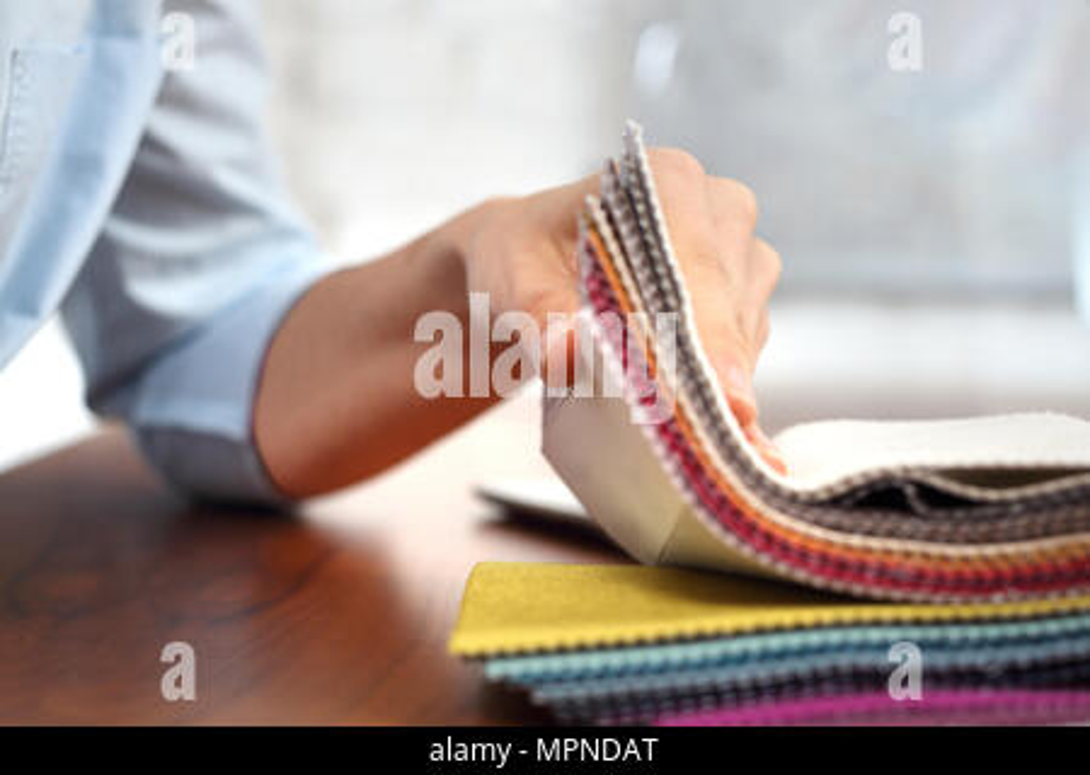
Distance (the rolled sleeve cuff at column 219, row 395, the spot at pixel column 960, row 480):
37.0 cm
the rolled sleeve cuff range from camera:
78.7 cm
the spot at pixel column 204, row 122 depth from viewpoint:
82.3 cm
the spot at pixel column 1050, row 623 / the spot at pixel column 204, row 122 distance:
46.4 cm
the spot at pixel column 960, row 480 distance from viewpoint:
50.9 cm
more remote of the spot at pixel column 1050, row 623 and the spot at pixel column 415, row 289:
the spot at pixel column 415, row 289
